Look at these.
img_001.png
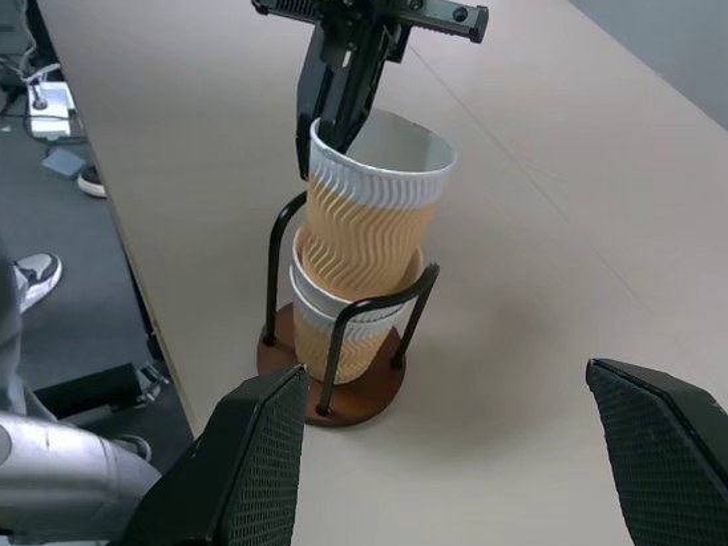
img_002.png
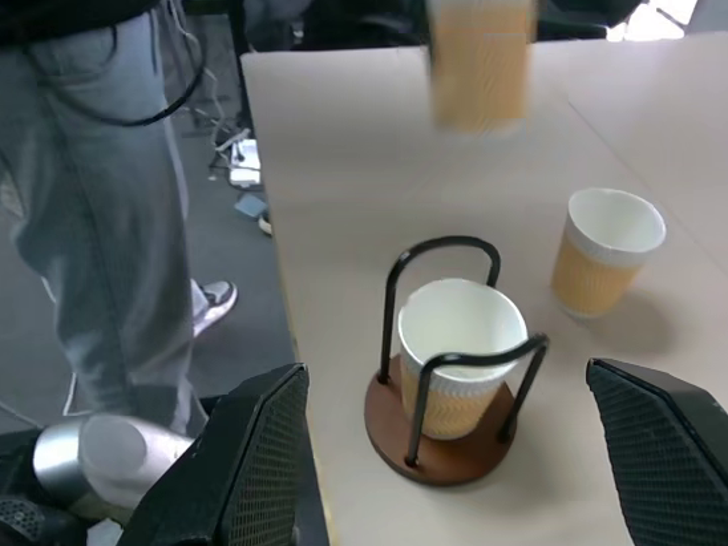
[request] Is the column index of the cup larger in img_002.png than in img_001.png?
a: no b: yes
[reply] b
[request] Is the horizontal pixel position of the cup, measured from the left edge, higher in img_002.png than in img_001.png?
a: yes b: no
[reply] a
